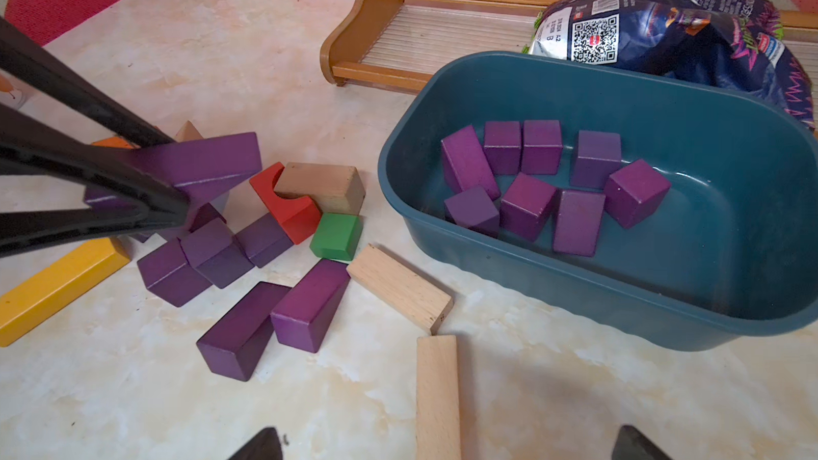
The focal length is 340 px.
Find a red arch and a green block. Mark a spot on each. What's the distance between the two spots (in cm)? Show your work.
Red arch: pixel (292, 211), depth ≈ 25.7 cm
Green block: pixel (335, 236), depth ≈ 25.7 cm
Difference across the image ≈ 3.7 cm
Depth difference = 25.7 - 25.7 = 0.0 cm
Distance = sqrt(difference across the image^2 + depth difference^2) = sqrt(3.7^2 + 0.0^2) = 3.7 cm
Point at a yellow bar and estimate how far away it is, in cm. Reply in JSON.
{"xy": [52, 292], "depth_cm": 25.0}
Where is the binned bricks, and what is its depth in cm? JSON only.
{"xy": [529, 206], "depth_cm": 23.3}
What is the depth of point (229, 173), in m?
0.143
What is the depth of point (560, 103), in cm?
27.3
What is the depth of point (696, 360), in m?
0.205
